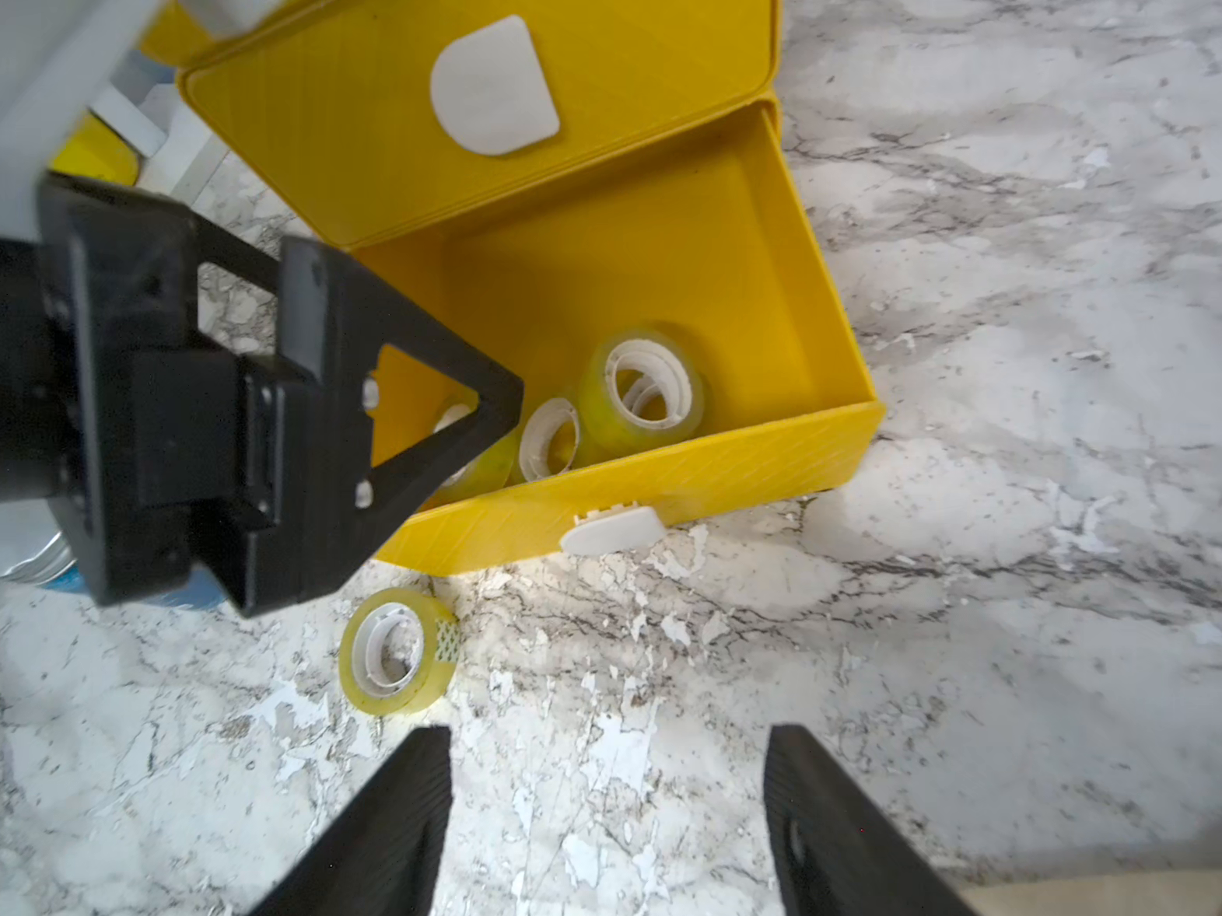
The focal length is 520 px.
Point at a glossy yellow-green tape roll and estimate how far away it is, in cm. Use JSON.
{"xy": [399, 646], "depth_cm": 23.7}
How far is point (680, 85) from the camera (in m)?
0.179
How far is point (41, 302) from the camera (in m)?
0.078
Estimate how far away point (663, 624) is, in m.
0.208
